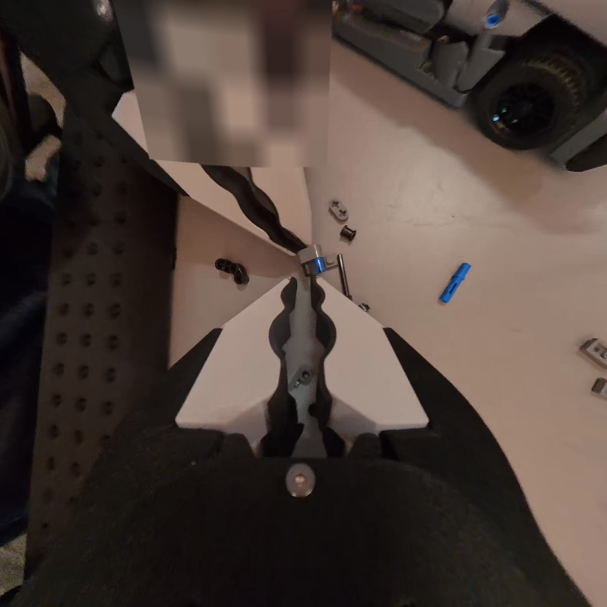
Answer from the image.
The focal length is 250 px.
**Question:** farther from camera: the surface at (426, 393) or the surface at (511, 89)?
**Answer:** the surface at (511, 89)

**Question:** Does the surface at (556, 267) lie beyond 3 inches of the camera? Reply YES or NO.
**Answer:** YES

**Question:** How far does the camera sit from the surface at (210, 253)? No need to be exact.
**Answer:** 7 inches

